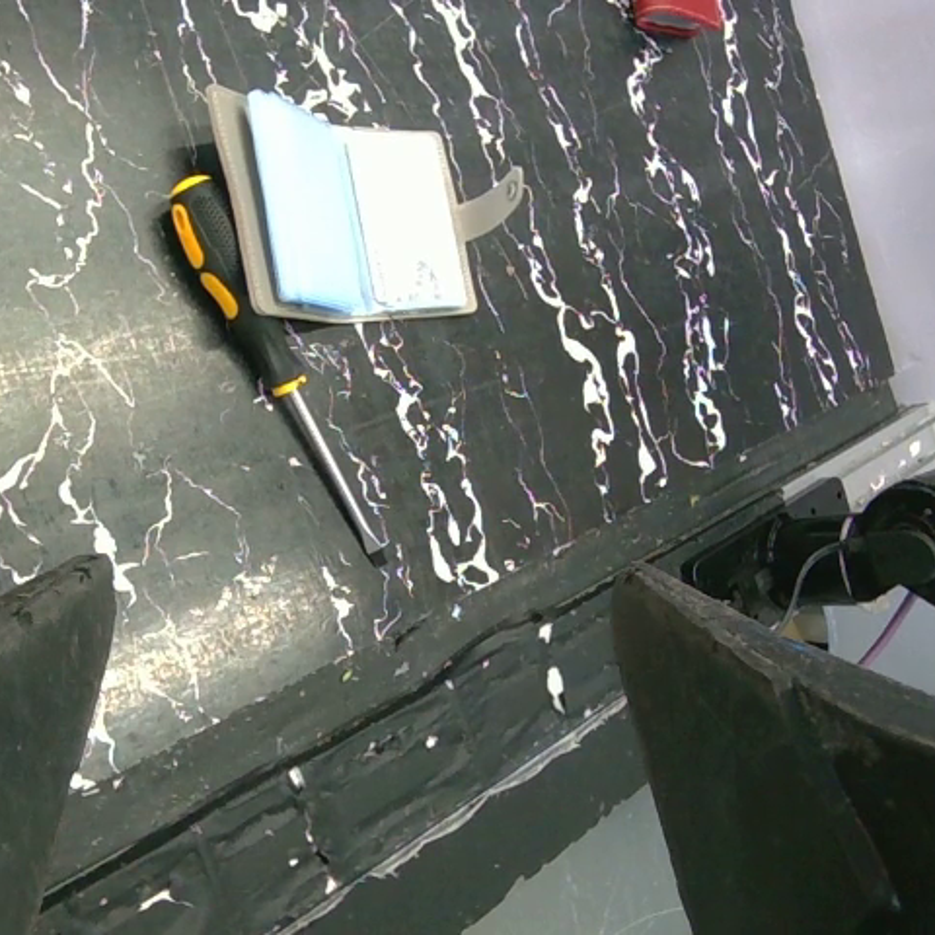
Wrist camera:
Straight-line distance, gripper fingertips to the screwdriver at (x=201, y=215)?
Answer: 25.8 cm.
